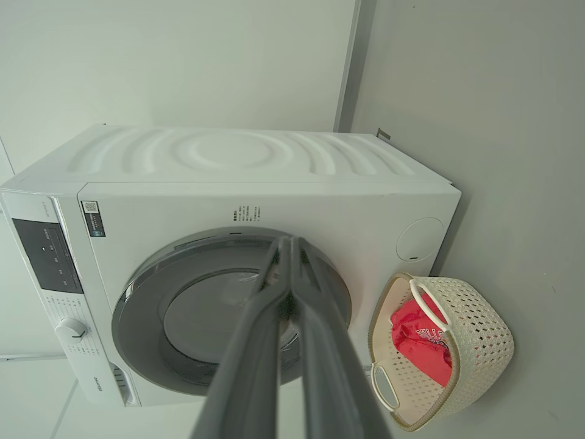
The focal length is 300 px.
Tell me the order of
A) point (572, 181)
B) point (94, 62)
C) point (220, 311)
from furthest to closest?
point (94, 62), point (220, 311), point (572, 181)

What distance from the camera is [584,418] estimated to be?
1.160ft

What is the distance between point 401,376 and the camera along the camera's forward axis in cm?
60.3

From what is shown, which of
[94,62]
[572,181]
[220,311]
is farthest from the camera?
[94,62]

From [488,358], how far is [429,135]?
498 millimetres

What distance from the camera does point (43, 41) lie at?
0.81 meters

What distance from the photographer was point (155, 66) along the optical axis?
88.5cm

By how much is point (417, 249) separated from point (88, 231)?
56.8 cm

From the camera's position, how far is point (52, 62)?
0.84m

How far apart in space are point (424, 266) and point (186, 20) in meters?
0.89

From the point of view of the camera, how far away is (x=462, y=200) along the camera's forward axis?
614 millimetres

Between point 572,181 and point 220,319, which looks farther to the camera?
point 220,319

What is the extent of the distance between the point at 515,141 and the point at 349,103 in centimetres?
66.2

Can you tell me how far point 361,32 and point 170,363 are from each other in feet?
3.52

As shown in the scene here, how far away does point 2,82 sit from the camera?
0.83 meters

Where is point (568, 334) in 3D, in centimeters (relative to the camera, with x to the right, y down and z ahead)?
(37.4, 15.5, 39.3)

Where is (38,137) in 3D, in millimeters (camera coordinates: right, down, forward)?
(-805, -262, 914)

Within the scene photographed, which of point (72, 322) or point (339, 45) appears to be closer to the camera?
point (72, 322)

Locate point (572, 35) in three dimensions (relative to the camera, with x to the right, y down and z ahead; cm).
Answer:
(38.1, -25.1, 41.7)

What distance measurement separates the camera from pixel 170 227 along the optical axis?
474mm

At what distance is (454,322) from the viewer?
17.20 inches

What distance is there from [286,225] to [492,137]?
0.40 m
